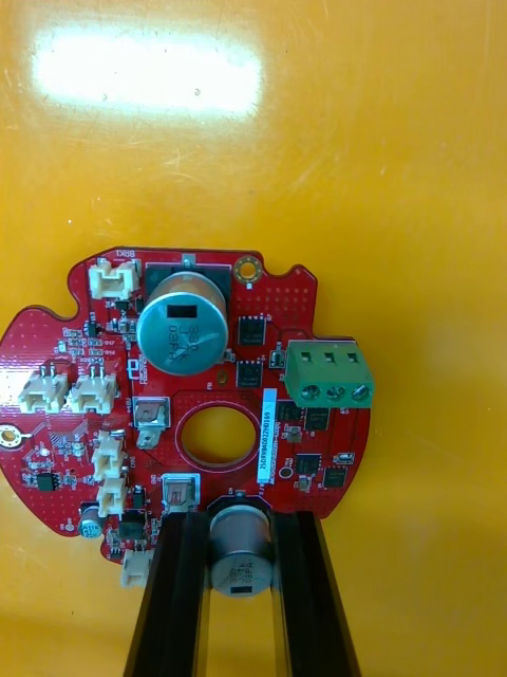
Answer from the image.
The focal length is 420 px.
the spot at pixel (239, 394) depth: 101 millimeters
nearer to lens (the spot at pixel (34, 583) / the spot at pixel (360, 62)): the spot at pixel (360, 62)
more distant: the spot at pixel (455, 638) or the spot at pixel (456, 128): the spot at pixel (455, 638)
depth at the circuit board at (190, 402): 102 millimeters
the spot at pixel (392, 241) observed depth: 95 millimeters
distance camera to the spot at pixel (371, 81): 87 millimeters
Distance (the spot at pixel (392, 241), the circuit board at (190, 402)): 61 millimeters
